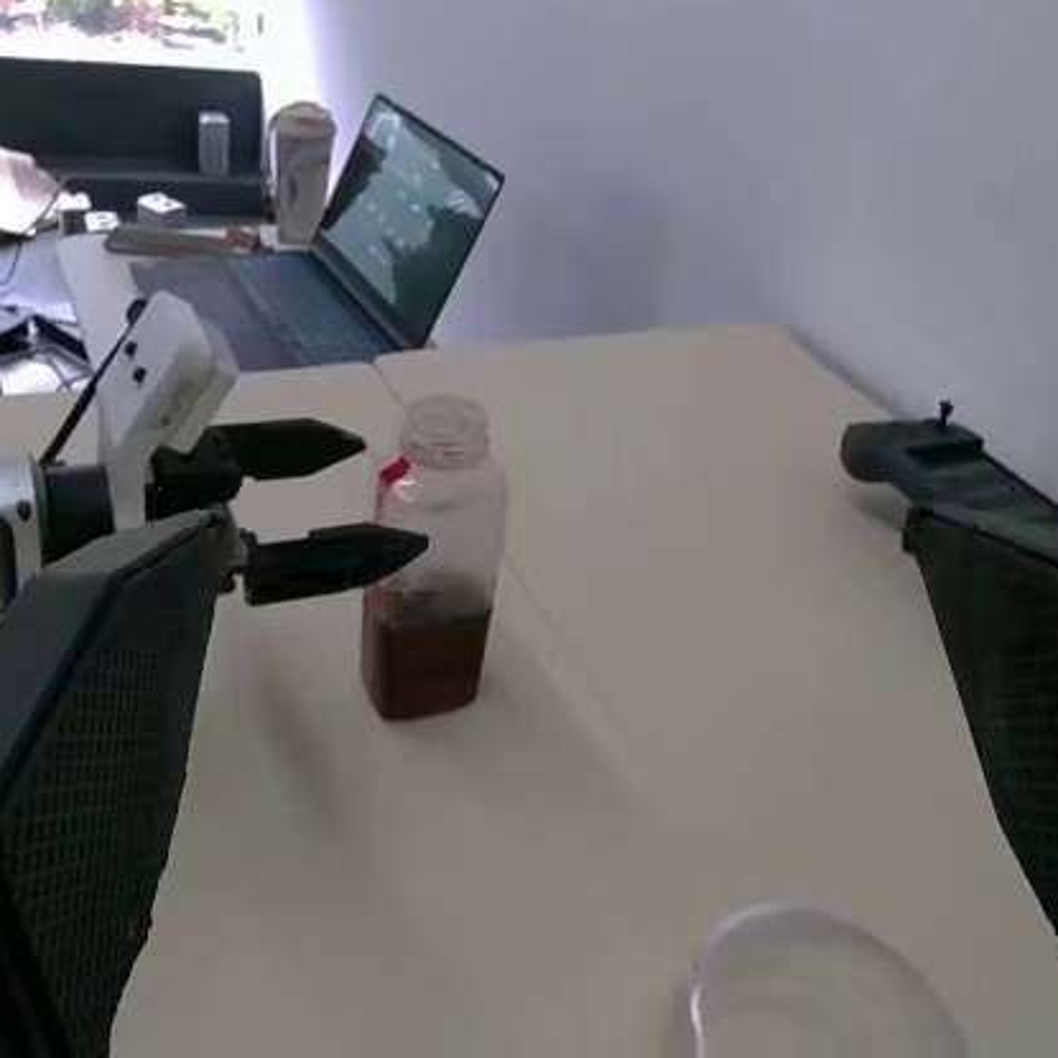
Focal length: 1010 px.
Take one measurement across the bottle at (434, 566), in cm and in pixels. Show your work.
Actual size ≈ 16.3 cm
Edge pixels: (417, 718), (455, 397)
Size in pixels = √((455 − 417)² + (718 − 397)²) = 323 px
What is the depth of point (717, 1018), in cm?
39.1
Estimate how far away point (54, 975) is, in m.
0.063
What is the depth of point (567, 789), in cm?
48.0
